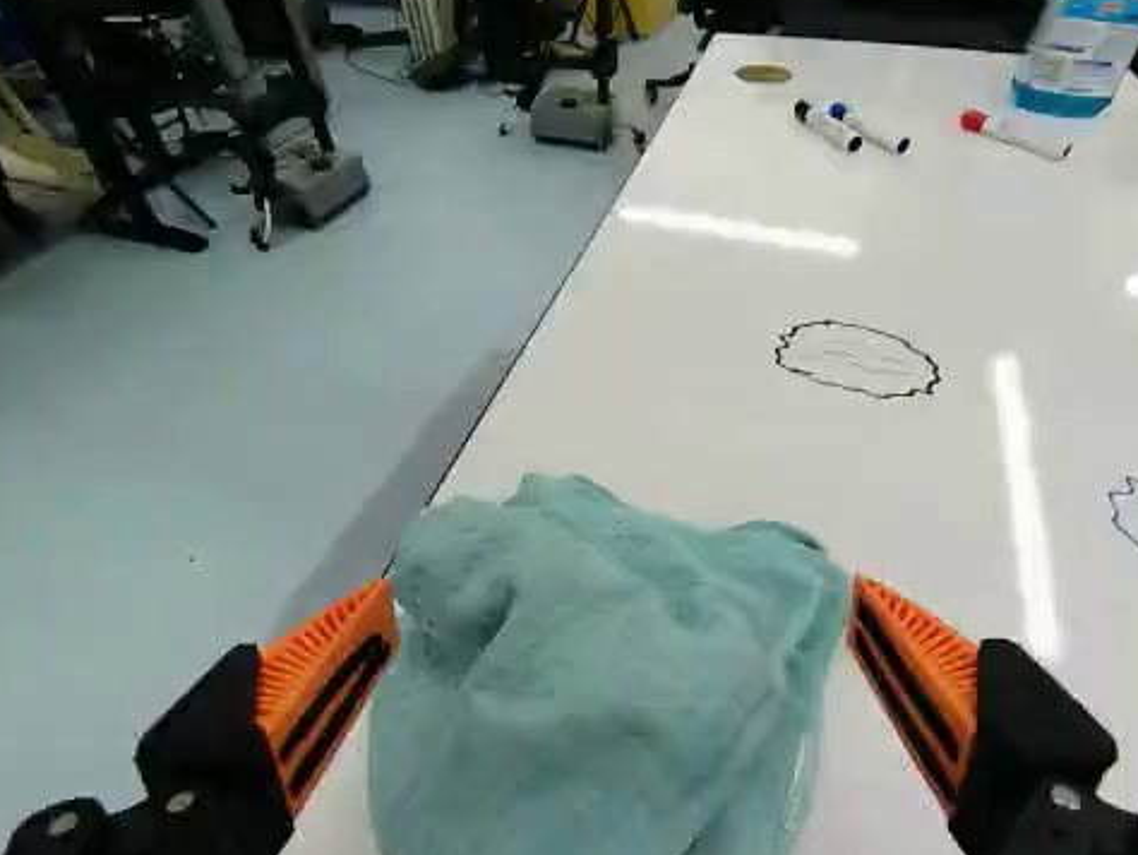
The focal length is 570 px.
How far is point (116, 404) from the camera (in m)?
1.482
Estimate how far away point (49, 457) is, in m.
1.361
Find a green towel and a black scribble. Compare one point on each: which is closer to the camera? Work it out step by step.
Green towel: at (587, 760), depth ≈ 16.1 cm
Black scribble: at (855, 361), depth ≈ 37.9 cm
Compare the depths: 16.1 < 37.9
Answer: green towel
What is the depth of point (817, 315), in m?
0.413
